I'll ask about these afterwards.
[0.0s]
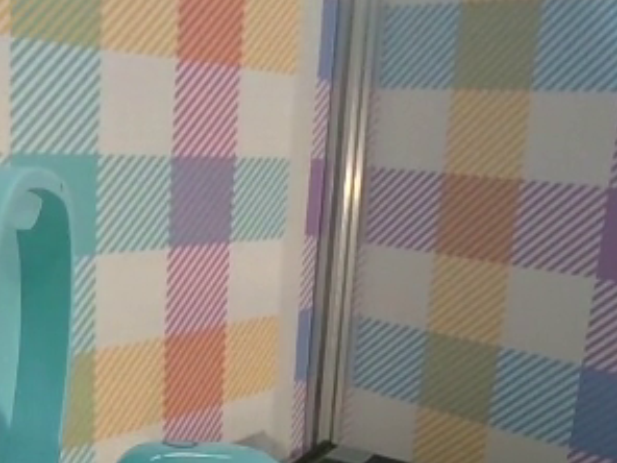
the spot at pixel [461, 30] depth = 0.898 meters
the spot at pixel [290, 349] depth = 0.970 meters
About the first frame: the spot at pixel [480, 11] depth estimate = 0.884 meters
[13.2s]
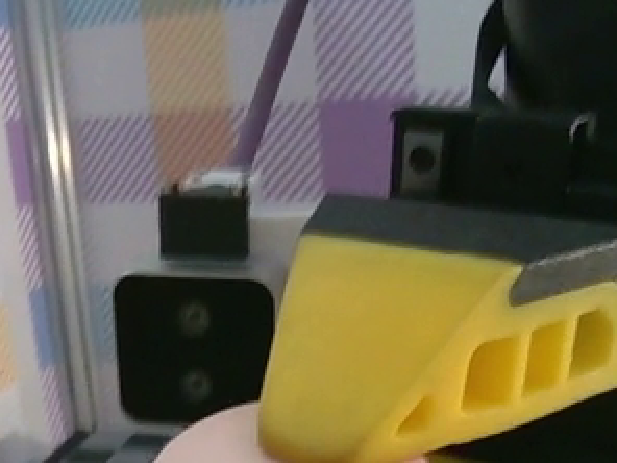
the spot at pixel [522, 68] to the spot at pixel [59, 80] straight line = 0.684 meters
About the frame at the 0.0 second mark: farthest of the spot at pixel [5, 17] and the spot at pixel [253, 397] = the spot at pixel [253, 397]
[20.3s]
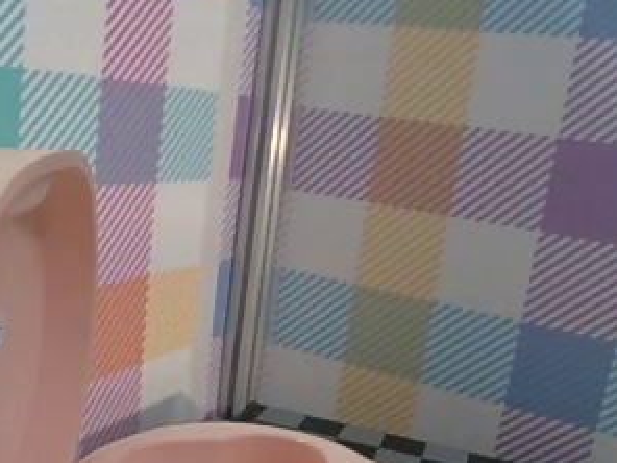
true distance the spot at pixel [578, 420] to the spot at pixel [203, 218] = 0.419 meters
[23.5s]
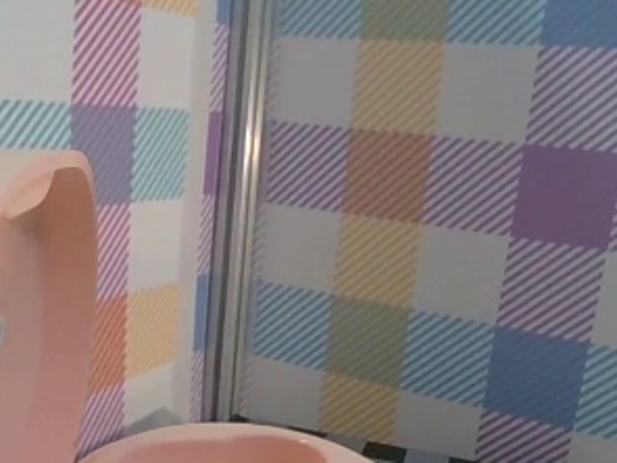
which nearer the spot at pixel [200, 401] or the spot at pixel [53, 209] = the spot at pixel [53, 209]
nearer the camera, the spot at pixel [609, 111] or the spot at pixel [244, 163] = the spot at pixel [609, 111]
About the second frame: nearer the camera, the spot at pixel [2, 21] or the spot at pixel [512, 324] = the spot at pixel [512, 324]
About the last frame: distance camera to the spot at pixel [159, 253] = 0.822 meters
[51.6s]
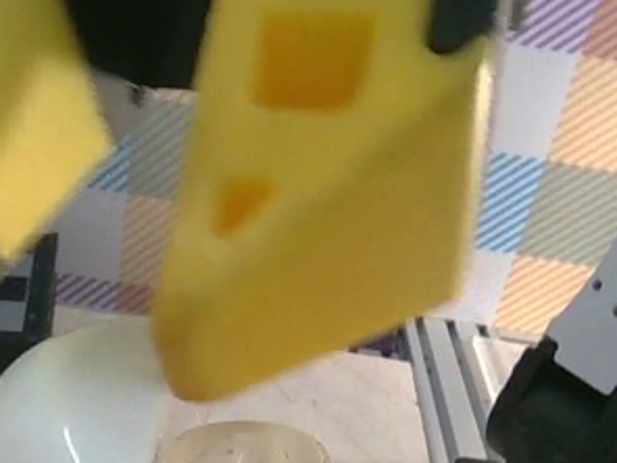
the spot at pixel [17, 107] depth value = 0.104 meters
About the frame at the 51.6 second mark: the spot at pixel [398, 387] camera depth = 0.653 meters
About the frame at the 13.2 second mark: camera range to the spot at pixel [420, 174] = 0.176 meters
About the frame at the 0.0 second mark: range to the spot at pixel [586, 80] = 0.824 meters
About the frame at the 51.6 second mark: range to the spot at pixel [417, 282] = 0.082 meters
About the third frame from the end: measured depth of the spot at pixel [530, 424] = 0.811 meters
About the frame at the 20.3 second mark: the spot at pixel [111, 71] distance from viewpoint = 0.680 meters
